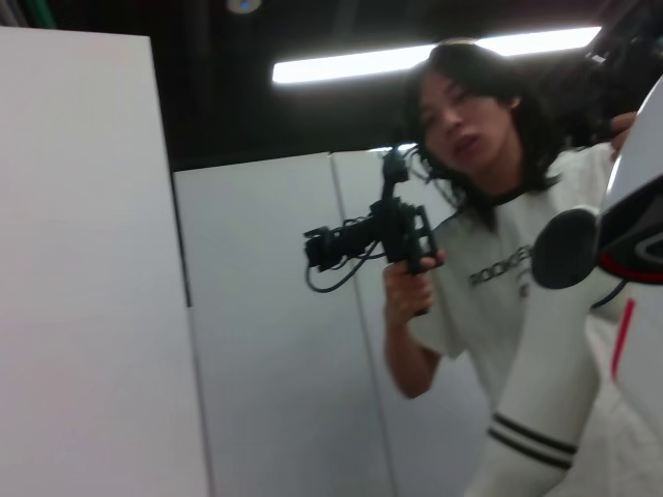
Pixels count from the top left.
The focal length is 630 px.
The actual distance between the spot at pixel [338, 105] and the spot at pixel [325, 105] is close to 0.095m.
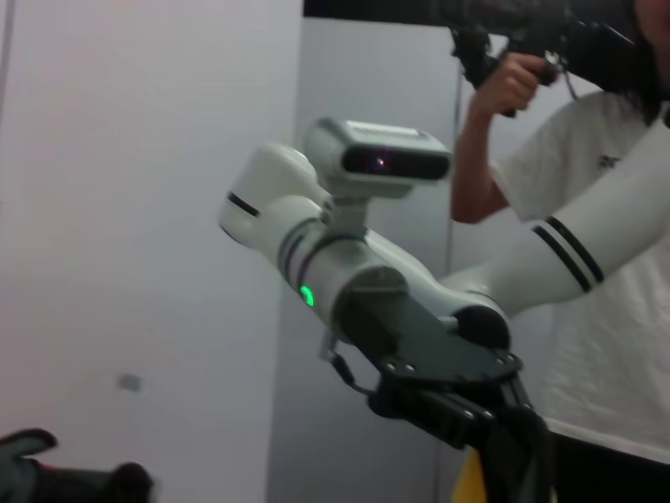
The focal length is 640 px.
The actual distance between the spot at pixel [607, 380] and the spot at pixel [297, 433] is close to 0.721m.
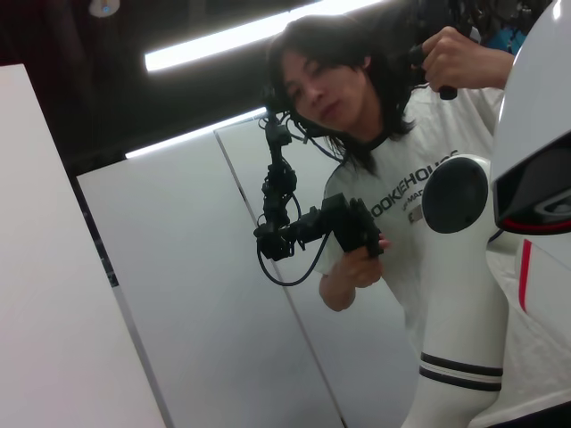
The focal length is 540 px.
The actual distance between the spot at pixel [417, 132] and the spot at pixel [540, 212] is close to 0.754m.
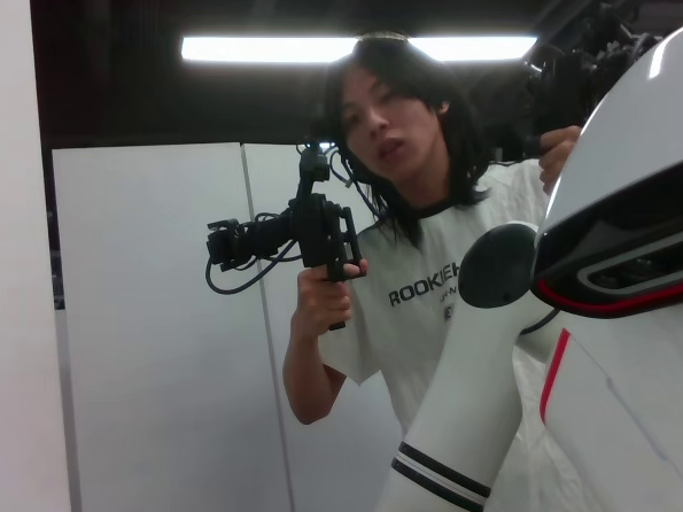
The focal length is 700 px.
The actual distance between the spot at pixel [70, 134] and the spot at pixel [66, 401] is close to 3.987m.
